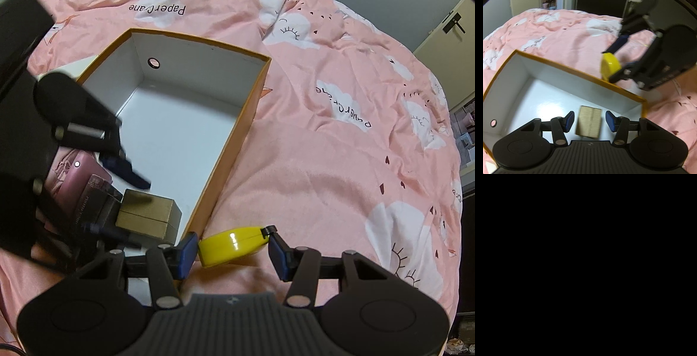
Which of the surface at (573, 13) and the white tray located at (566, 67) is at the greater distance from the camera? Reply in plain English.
My answer is the surface at (573, 13).
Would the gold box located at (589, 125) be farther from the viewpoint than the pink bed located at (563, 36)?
No
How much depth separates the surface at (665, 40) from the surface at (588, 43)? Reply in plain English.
Approximately 17.2 cm.
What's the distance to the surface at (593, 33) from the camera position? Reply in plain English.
It's 26.0 cm away.
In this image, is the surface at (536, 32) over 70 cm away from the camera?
No
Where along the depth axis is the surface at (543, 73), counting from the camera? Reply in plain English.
That's 22.7 cm.
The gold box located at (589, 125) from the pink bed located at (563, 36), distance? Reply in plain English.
About 24.7 cm apart.
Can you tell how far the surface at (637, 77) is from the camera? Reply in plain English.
Its depth is about 11.7 cm.
